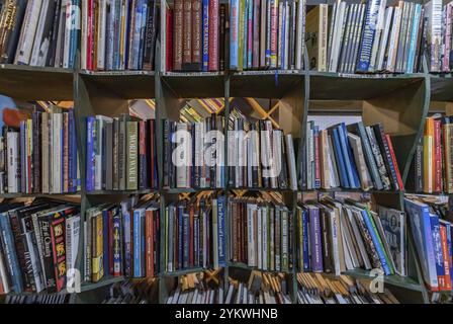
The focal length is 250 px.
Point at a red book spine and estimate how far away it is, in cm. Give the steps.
Pixel: (59, 251)
Opposite edges: (58, 218), (60, 291)
Apparent size = sqrt((60 - 58)^2 + (291 - 218)^2) = 73 px
True size ≈ 24.2 cm
Depth = focal length * true size / apparent size = 250 * 24.2 / 73 = 82.9 cm
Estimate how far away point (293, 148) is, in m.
0.895
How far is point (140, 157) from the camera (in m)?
0.876
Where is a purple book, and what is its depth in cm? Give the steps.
Pixel: (315, 239)
Opposite edges: (312, 206), (318, 271)
Apparent size = sqrt((318 - 312)^2 + (271 - 206)^2) = 65 px
True size ≈ 22.9 cm
Depth = focal length * true size / apparent size = 250 * 22.9 / 65 = 88.1 cm
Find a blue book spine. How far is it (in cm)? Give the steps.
Pixel: (90, 152)
Opposite edges: (90, 190), (91, 116)
Apparent size = sqrt((91 - 90)^2 + (190 - 116)^2) = 74 px
True size ≈ 25.0 cm
Depth = focal length * true size / apparent size = 250 * 25.0 / 74 = 84.5 cm
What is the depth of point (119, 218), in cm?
88.0
